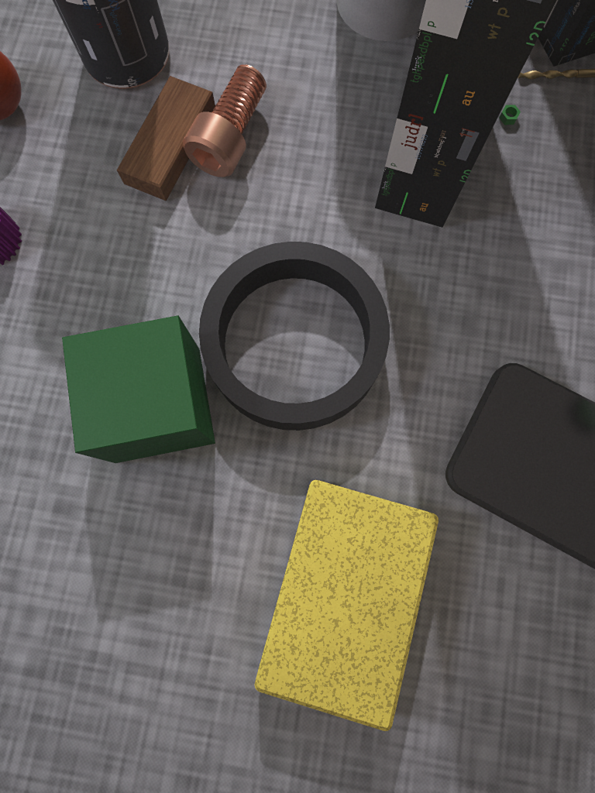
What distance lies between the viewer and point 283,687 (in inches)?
9.31

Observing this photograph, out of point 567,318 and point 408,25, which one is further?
point 408,25

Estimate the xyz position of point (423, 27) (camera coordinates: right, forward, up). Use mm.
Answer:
(45, 195, 132)

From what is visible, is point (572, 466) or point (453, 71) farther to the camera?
point (572, 466)

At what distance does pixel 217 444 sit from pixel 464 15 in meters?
0.209

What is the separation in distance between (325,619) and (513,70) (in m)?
0.233

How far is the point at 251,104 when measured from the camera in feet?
1.006

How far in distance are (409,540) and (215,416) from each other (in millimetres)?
116

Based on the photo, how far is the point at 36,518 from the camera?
277 millimetres

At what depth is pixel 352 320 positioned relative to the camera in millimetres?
298

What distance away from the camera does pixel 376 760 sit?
25.4 cm

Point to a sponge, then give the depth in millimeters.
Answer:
(348, 605), 243 millimeters

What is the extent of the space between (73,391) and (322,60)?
25.2 centimetres

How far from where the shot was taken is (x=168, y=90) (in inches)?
12.26

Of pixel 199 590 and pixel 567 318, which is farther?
pixel 567 318

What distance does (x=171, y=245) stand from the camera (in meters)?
0.308

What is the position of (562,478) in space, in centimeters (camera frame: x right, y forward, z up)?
(13.3, 27.2, -4.1)

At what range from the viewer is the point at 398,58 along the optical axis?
0.333 metres
